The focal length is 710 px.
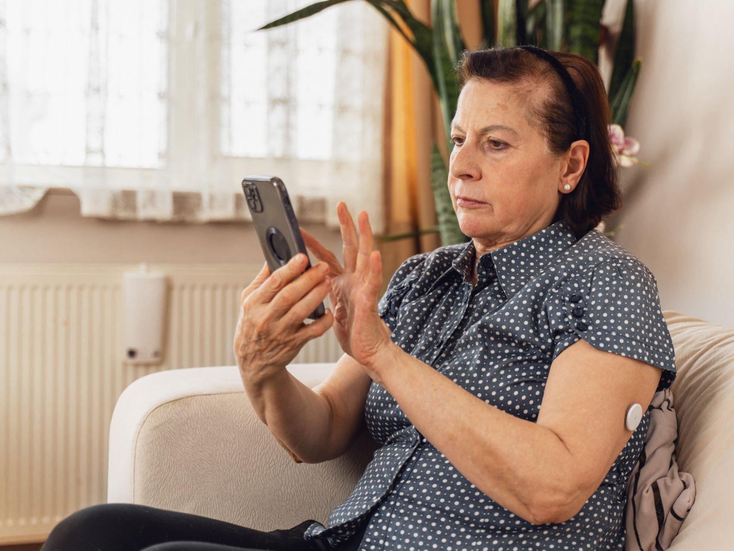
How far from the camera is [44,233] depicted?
2046mm

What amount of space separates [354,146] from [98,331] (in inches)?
37.6

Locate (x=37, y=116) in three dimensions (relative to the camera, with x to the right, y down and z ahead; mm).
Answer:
(-925, -446, 1997)

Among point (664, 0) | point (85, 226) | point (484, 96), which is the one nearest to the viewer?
point (484, 96)

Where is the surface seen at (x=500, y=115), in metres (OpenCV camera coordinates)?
(0.19, -0.23, 1.00)

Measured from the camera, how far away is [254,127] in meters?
2.19

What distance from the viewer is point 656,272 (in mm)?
1727

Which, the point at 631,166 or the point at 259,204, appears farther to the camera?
the point at 631,166

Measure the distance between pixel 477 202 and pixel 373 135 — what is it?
1298 millimetres

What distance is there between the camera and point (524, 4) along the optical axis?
6.07 feet

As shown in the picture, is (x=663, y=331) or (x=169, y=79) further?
(x=169, y=79)

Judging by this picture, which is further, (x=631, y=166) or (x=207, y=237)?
(x=207, y=237)

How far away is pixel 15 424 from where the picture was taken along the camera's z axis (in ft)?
6.50

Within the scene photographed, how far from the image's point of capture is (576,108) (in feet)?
3.31

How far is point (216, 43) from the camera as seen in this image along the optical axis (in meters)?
2.12

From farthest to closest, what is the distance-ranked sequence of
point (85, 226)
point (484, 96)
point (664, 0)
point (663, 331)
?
1. point (85, 226)
2. point (664, 0)
3. point (484, 96)
4. point (663, 331)

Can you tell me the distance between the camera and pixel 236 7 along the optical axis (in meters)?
2.13

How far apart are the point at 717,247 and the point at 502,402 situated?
2.84 feet

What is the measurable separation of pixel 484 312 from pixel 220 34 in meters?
1.49

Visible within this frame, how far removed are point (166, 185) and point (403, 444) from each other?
4.43ft

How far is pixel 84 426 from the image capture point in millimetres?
2046

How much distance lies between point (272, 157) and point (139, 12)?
1.82 feet

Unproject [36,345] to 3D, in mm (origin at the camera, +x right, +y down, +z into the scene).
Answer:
(-924, 196, 1985)
